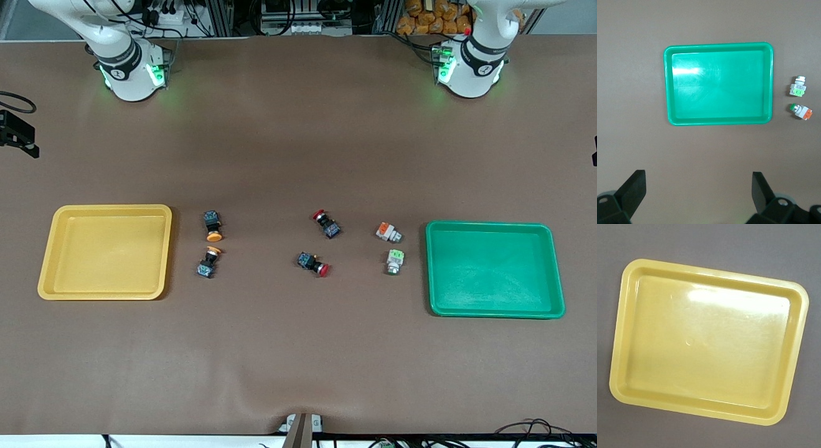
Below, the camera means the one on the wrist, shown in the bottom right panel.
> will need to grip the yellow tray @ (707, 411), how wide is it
Around 33 cm.
